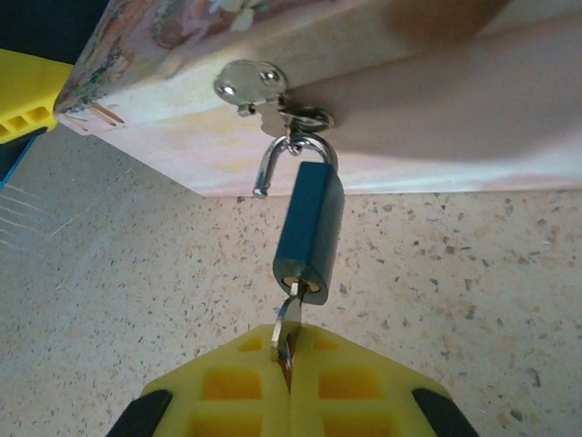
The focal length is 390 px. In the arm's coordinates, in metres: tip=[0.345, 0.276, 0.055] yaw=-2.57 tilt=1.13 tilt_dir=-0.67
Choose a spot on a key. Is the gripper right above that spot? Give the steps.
Key: at (286, 324)
Where the gripper would land: (372, 372)
Error right in the image ≈ 0.009 m, after correcting for the viewing angle (in raw pixels, the point is left of the landing spot)
Error up in the image ≈ 0.001 m
Image right, in the arm's axes = (cos(yaw), sin(yaw)) = (cos(-2.57), sin(-2.57)) = (-0.841, -0.541)
Image up, in the arm's axes = (-sin(yaw), cos(yaw)) = (0.541, -0.841)
Move = error right * image right + error up * image up = 0.009 * (-0.841, -0.541) + 0.001 * (0.541, -0.841) = (-0.007, -0.006) m
Target = tip + move = (0.345, 0.276) + (-0.007, -0.006) = (0.338, 0.270) m
Distance to move = sqrt((-0.007)^2 + (-0.006)^2) = 0.009 m
Lined up (within 0.02 m)? 0.009 < 0.02, so yes
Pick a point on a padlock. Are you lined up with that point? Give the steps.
Padlock: at (308, 230)
Where the gripper would land: (372, 372)
Error right in the image ≈ 0.018 m, after correcting for the viewing angle (in raw pixels, the point is left of the landing spot)
Error up in the image ≈ 0.018 m
Image right, in the arm's axes = (cos(yaw), sin(yaw)) = (cos(-2.57), sin(-2.57)) = (-0.841, -0.541)
Image up, in the arm's axes = (-sin(yaw), cos(yaw)) = (0.541, -0.841)
Move = error right * image right + error up * image up = 0.018 * (-0.841, -0.541) + 0.018 * (0.541, -0.841) = (-0.005, -0.025) m
Target = tip + move = (0.345, 0.276) + (-0.005, -0.025) = (0.340, 0.251) m
Distance to move = sqrt((-0.005)^2 + (-0.025)^2) = 0.025 m
Lined up (within 0.02 m)? 0.025 >= 0.02, so no
